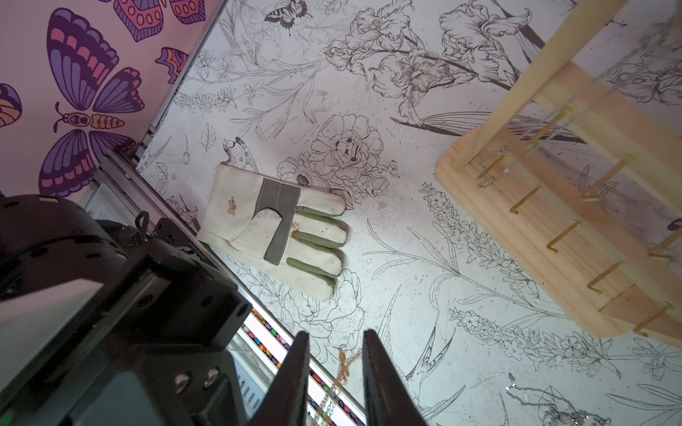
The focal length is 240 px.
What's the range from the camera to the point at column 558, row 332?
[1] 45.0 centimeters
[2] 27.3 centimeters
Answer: 2
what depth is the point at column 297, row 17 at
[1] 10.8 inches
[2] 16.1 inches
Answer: 2
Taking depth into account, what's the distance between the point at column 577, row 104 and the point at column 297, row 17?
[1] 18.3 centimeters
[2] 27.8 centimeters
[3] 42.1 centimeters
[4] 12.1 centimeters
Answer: 3
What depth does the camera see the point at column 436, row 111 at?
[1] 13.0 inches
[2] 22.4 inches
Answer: 1
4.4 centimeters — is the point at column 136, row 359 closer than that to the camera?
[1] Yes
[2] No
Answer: 2
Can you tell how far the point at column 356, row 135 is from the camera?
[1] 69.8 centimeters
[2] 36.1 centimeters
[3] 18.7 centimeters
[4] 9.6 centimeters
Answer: 2
